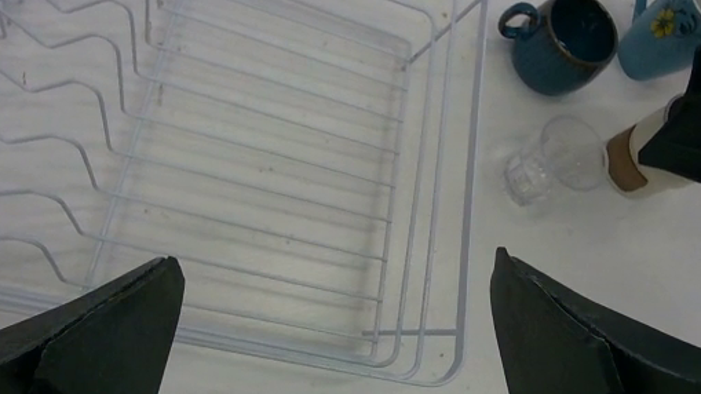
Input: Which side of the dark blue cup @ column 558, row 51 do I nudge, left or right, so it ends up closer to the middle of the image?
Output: right
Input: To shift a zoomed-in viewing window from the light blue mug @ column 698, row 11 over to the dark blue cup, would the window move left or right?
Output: left
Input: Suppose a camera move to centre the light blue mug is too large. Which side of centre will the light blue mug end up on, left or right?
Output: left
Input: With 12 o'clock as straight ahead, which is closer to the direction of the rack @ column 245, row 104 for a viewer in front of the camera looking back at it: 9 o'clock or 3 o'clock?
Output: 3 o'clock
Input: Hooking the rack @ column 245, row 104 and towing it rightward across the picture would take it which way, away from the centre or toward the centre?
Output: toward the centre
